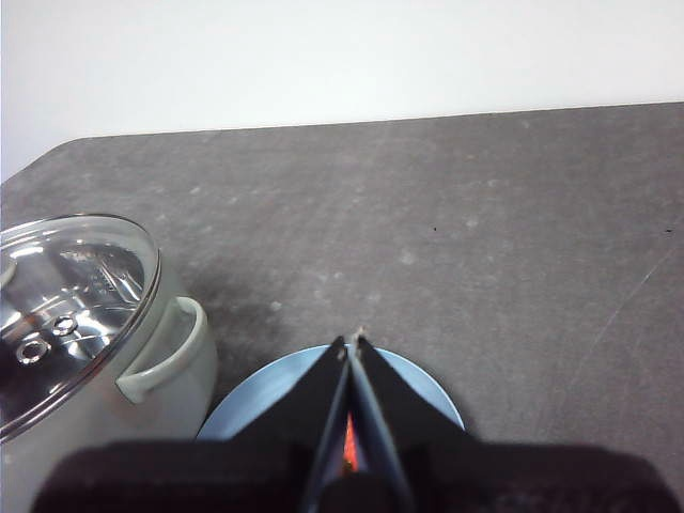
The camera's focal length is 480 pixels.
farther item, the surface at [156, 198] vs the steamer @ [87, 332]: the surface at [156, 198]
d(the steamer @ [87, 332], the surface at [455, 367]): 33 centimeters
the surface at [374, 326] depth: 45 centimeters
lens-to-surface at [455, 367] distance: 40 centimeters
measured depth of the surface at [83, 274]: 43 centimeters
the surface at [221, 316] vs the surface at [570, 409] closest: the surface at [570, 409]
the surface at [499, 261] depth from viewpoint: 48 centimeters
